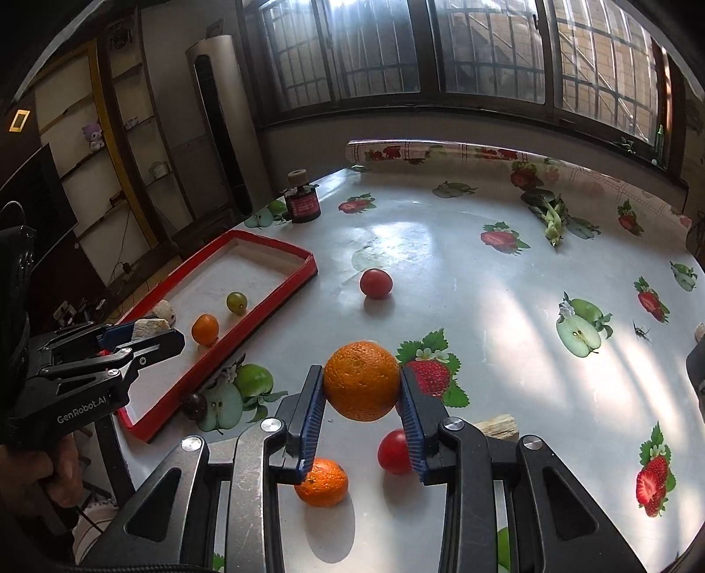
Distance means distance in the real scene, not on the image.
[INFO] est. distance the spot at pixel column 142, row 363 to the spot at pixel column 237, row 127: 201.1 cm
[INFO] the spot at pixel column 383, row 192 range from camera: 51.5 cm
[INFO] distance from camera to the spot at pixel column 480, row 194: 46.8 cm
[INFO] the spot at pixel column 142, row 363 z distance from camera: 12.6 cm
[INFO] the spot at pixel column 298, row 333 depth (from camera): 27.8 cm
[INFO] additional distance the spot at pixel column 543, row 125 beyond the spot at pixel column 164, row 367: 53.6 cm
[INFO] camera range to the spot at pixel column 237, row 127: 148.7 cm
